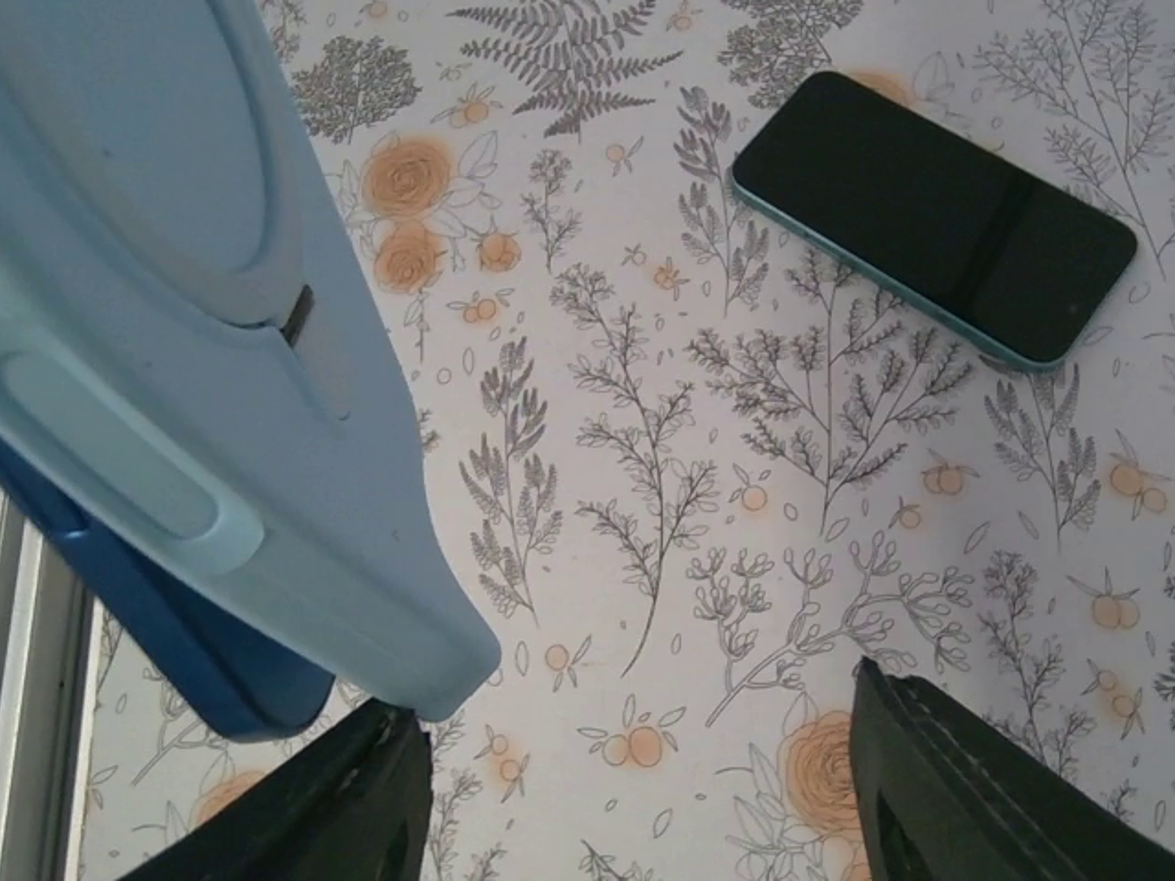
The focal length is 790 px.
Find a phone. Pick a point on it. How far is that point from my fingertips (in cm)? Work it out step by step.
Where the fingertips would meet: pixel (656, 728), depth ≈ 9.5 cm
Phone: pixel (970, 237), depth ≈ 29.7 cm
Forward = object depth - fingertip depth = 29.7 - 9.5 = 20.2 cm
Right of the fingertips ≈ 12.3 cm
Down from the fingertips ≈ -11.3 cm
Straight-line distance = √(forward² + right² + down²) = √(20.2² + 12.3² + (-11.3)²) = 26.2 cm
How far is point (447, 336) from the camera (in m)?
0.32
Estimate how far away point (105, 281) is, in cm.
6.4
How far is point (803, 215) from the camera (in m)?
0.31
